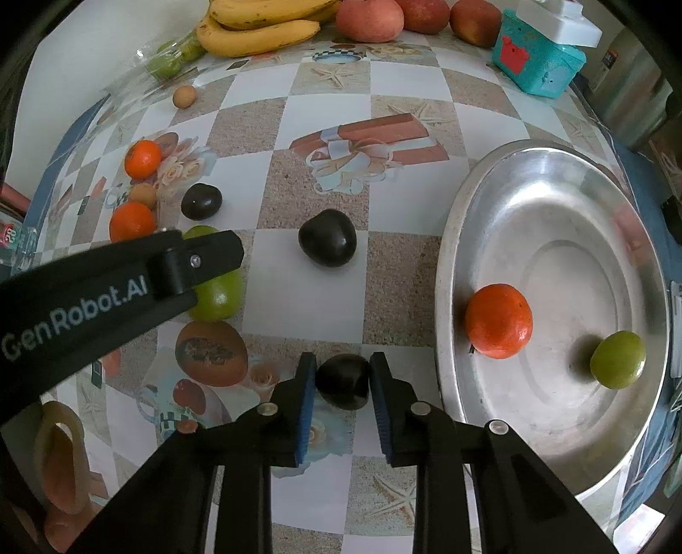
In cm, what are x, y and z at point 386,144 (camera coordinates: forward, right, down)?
(15.1, 3.1, -9.9)

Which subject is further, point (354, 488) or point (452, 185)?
point (452, 185)

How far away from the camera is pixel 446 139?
149 mm

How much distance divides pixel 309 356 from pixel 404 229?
0.280ft

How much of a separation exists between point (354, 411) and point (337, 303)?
0.06 m

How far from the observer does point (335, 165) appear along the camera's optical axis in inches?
5.97

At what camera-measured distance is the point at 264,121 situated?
0.17 metres

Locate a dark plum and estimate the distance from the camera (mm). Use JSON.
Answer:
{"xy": [343, 381], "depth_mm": 110}

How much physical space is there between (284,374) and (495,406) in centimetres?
11.9

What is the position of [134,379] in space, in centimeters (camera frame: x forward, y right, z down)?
(13.9, -15.0, 6.2)

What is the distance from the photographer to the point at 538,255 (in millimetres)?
130

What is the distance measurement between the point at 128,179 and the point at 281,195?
182 millimetres

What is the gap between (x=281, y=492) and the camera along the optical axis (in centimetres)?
11.9

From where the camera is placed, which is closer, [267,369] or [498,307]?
[498,307]

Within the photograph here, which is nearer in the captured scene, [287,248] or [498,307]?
[498,307]

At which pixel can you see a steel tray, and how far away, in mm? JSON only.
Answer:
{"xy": [550, 170], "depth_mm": 118}

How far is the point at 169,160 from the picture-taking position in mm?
172

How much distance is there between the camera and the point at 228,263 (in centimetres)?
10.7

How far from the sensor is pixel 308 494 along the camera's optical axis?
0.12m
